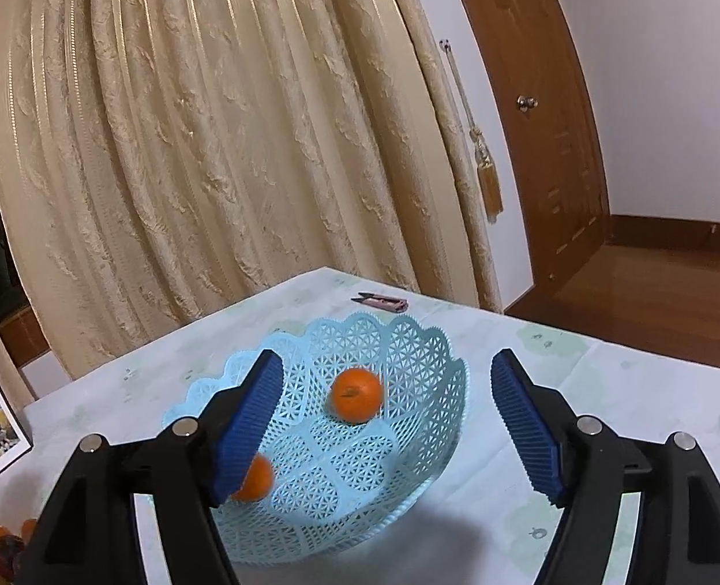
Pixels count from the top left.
- dist the light blue lattice basket near (422,365) to the point at (573,377): 10.7 cm
- dist the point at (615,259) to the point at (563,475): 219.8 cm
- dist the point at (216,96) to the point at (351,232): 47.5 cm
- dist the point at (347,115) to the point at (245,532): 83.4 cm
- the point at (245,532) depth: 17.0 cm
- depth at the light blue lattice basket near (422,365): 23.6 cm
- estimated depth of the point at (573,377): 20.7 cm
- camera range to the point at (615,259): 169.2 cm
